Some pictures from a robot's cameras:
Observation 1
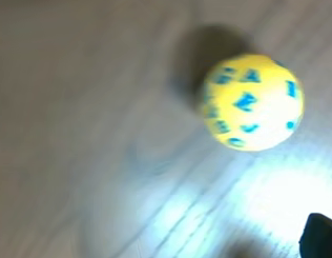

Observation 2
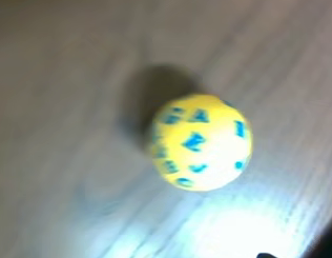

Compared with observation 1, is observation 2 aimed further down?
No.
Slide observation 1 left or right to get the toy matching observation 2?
Left.
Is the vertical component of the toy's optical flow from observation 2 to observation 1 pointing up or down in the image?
Up.
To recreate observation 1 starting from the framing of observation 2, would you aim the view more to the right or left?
Left.
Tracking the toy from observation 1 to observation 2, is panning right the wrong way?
Yes.
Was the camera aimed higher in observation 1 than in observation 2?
No.
